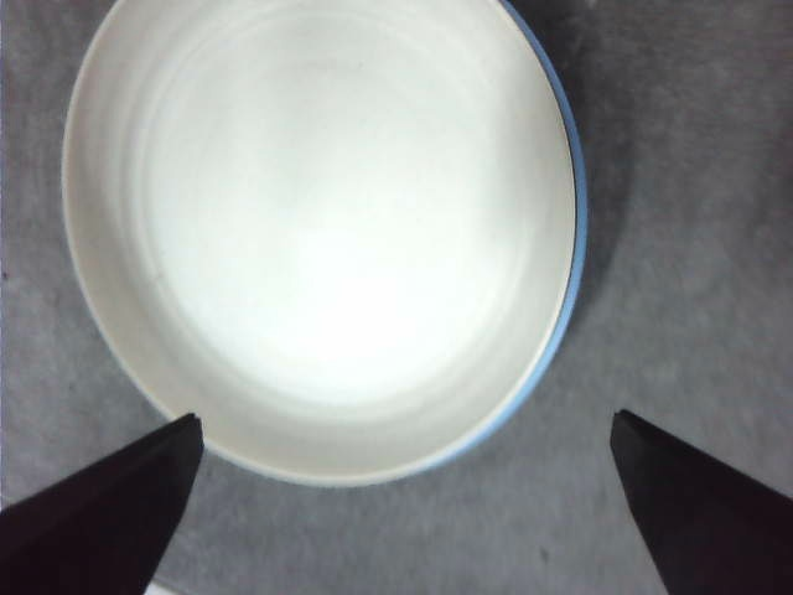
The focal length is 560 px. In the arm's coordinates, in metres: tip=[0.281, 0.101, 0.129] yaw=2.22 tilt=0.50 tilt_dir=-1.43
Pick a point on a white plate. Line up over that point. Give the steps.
White plate: pixel (316, 237)
Going straight down, the gripper lands at: (510, 350)
Offset right in the image ≈ -0.087 m
Offset up in the image ≈ 0.039 m
Image right, in the arm's axes = (cos(yaw), sin(yaw)) = (cos(2.22), sin(2.22)) = (-0.605, 0.797)
Image up, in the arm's axes = (-sin(yaw), cos(yaw)) = (-0.797, -0.605)
Move = offset right * image right + offset up * image up = -0.087 * (-0.605, 0.797) + 0.039 * (-0.797, -0.605) = (0.022, -0.093) m
Target = tip + move = (0.281, 0.101) + (0.022, -0.093) = (0.303, 0.008) m
Distance to move = sqrt(0.022^2 + (-0.093)^2) = 0.096 m
Lined up before moving (within 0.02 m)? 0.096 >= 0.02, so no
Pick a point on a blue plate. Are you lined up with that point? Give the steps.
Blue plate: pixel (570, 237)
Going straight down, the gripper lands at: (510, 350)
Offset right in the image ≈ 0.019 m
Offset up in the image ≈ 0.042 m
Image right, in the arm's axes = (cos(yaw), sin(yaw)) = (cos(2.22), sin(2.22)) = (-0.605, 0.797)
Image up, in the arm's axes = (-sin(yaw), cos(yaw)) = (-0.797, -0.605)
Move = offset right * image right + offset up * image up = 0.019 * (-0.605, 0.797) + 0.042 * (-0.797, -0.605) = (-0.045, -0.010) m
Target = tip + move = (0.281, 0.101) + (-0.045, -0.010) = (0.236, 0.091) m
Distance to move = sqrt((-0.045)^2 + (-0.010)^2) = 0.046 m
Lined up (within 0.02 m)? 0.046 >= 0.02, so no
